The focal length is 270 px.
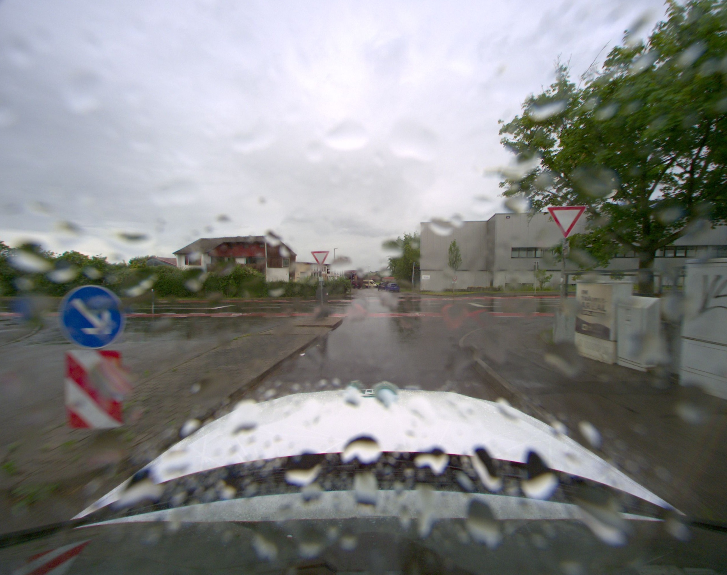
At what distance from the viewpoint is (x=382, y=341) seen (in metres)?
7.61

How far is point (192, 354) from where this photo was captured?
2.86 m

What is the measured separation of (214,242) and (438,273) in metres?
34.8

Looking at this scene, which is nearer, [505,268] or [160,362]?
[160,362]

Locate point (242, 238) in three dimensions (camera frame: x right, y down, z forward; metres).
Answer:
(-18.51, -6.84, 39.97)

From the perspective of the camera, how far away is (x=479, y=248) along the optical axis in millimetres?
41519

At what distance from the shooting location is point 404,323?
1116cm

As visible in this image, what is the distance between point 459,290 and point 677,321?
114ft

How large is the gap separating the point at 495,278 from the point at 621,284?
35.2 meters

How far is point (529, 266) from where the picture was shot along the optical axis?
35.7m

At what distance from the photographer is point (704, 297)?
3.26 m

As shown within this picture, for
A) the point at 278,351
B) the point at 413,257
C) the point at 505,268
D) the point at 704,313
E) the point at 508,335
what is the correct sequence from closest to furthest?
the point at 704,313 → the point at 278,351 → the point at 508,335 → the point at 505,268 → the point at 413,257

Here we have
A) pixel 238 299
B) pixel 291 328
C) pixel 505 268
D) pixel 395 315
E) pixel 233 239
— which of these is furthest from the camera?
pixel 233 239

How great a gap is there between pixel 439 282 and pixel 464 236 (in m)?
7.85

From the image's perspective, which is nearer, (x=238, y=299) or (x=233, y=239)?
(x=238, y=299)

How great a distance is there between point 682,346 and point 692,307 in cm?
51

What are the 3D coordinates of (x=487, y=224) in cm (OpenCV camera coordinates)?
(1789, -915, 4110)

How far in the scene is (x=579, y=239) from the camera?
10.6 meters

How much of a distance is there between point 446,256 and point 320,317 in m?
33.8

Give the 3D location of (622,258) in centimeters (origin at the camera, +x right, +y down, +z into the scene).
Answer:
(3120, -334, 3347)

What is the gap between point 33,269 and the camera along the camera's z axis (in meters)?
32.2

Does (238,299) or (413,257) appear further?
(413,257)

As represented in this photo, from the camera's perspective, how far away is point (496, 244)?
36.3 meters
